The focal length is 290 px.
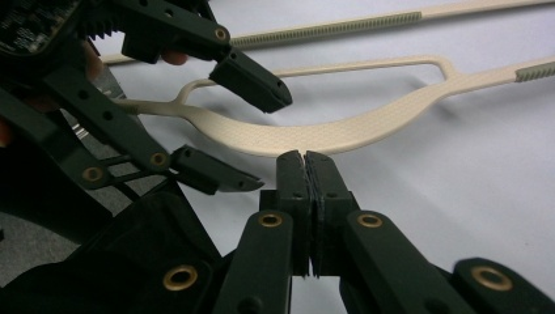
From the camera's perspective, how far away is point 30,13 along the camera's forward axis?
0.09 metres

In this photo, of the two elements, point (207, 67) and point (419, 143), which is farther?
point (207, 67)

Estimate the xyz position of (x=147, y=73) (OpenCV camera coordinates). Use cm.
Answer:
(-10.4, -6.6, 22.7)

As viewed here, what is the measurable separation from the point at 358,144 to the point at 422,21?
133 millimetres

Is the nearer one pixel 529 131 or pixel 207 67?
pixel 529 131

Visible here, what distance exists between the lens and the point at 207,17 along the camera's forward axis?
139mm

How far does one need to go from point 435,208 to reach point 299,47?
0.453 feet

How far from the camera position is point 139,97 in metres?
0.21

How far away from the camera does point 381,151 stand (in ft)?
0.50

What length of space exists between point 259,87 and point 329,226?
0.09 metres

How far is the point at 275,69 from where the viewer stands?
199 mm

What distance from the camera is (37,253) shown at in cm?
95.8

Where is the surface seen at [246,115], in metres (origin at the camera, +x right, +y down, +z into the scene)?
(-0.019, -0.026, 0.184)

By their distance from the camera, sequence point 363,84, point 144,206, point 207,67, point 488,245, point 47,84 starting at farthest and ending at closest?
point 144,206
point 207,67
point 363,84
point 488,245
point 47,84

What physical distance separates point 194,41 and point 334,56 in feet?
0.33

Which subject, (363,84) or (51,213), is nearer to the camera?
(363,84)

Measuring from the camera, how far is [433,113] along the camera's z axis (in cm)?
15.6

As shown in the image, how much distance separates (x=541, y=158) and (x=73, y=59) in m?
0.21

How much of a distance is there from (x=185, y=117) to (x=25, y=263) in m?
1.20

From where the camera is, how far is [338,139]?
0.382 ft

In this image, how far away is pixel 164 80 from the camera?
0.716ft

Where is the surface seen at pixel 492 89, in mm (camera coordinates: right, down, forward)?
(120, -37, 156)

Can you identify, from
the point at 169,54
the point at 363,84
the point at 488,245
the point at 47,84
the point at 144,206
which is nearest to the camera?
the point at 47,84
